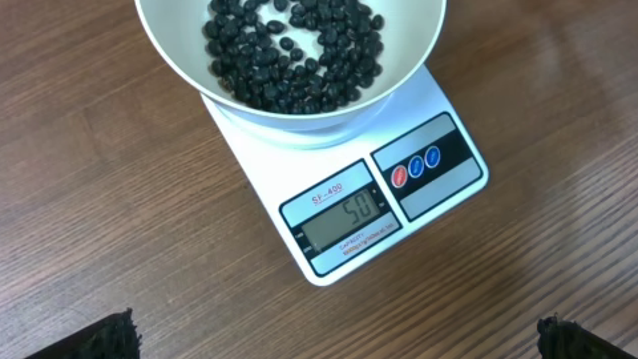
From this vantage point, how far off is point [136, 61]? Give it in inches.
12.9 inches
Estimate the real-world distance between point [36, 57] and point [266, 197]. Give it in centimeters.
19.8 centimeters
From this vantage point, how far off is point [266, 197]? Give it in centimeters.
28.7 centimeters
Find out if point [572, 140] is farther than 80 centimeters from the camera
no
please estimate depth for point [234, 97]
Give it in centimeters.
27.8 centimeters
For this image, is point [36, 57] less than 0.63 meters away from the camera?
yes
